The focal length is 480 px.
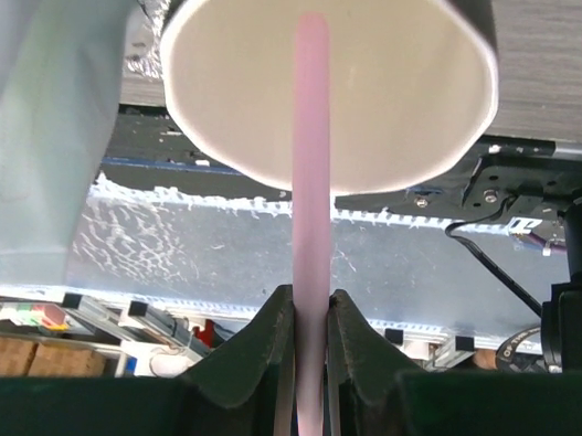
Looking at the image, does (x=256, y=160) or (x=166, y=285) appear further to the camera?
(x=166, y=285)

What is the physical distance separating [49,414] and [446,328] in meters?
0.74

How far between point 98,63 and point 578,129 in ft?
0.90

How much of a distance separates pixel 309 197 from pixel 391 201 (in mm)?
283

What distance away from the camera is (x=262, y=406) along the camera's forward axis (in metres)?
0.07

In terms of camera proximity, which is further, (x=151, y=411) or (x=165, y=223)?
(x=165, y=223)

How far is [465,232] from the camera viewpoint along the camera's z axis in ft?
1.38

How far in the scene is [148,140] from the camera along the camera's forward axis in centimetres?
36.4

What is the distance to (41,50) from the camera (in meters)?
0.12

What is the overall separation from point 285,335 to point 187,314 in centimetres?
79.8

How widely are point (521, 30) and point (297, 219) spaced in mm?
181

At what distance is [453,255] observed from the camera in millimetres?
470

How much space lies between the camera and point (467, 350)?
2.336ft

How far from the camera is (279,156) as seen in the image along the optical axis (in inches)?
6.07

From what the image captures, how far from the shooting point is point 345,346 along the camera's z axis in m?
0.09

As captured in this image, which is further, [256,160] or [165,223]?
[165,223]

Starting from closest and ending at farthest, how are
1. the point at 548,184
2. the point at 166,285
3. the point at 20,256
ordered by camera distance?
1. the point at 20,256
2. the point at 548,184
3. the point at 166,285

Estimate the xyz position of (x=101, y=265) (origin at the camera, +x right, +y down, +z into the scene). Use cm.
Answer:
(-25.4, 6.4, 65.3)

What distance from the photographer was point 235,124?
0.475ft

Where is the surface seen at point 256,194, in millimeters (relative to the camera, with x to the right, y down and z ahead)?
(-28, -20, 412)

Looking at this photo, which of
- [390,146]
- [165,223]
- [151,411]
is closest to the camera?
[151,411]

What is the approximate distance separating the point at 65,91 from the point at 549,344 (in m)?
0.29

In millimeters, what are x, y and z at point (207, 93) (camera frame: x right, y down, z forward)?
(-22, -34, 132)
